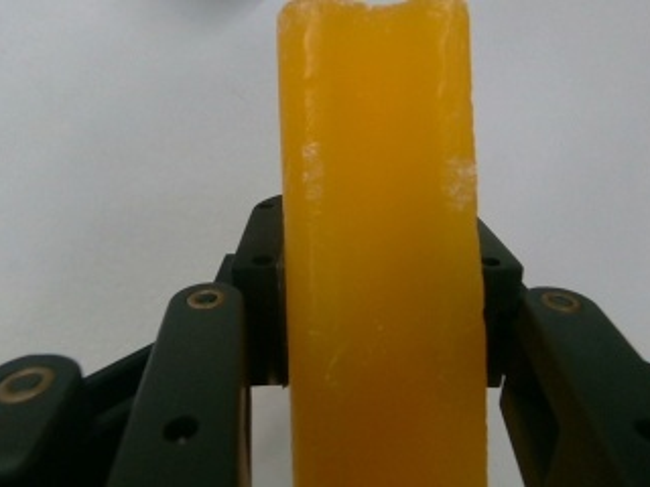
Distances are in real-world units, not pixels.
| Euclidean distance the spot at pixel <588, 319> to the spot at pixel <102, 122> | 193 mm |
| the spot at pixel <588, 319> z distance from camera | 71 mm |
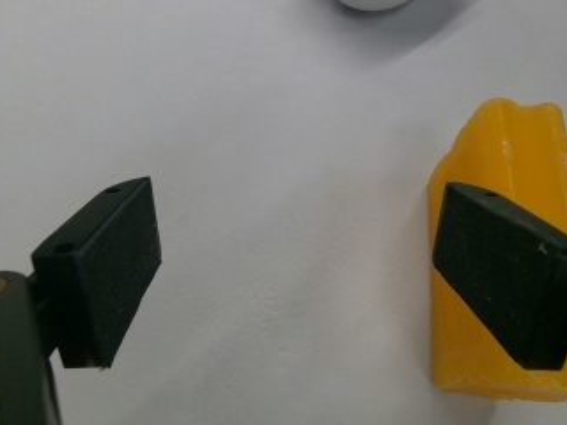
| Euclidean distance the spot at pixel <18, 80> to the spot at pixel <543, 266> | 282 mm |
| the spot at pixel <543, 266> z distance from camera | 74 mm |
